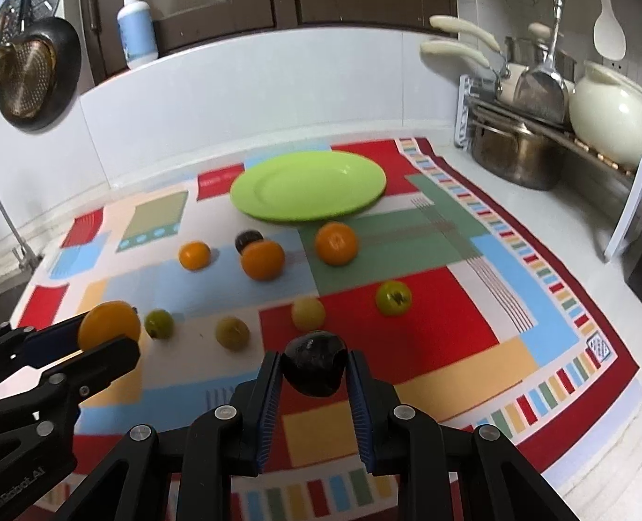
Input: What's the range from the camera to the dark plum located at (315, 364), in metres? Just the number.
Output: 0.104
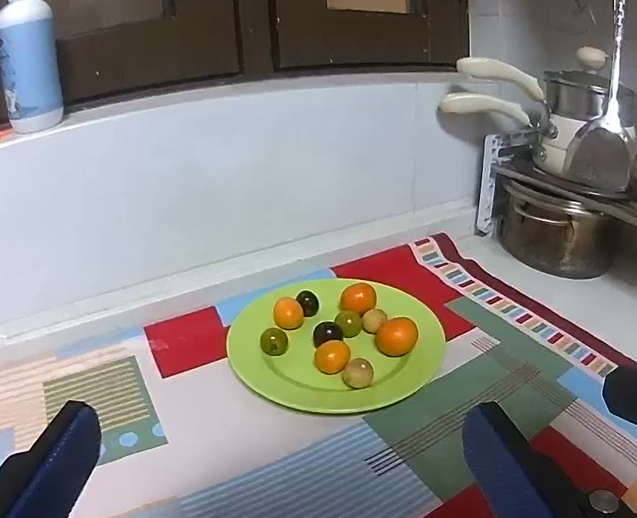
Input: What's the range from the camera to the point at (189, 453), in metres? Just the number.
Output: 0.340
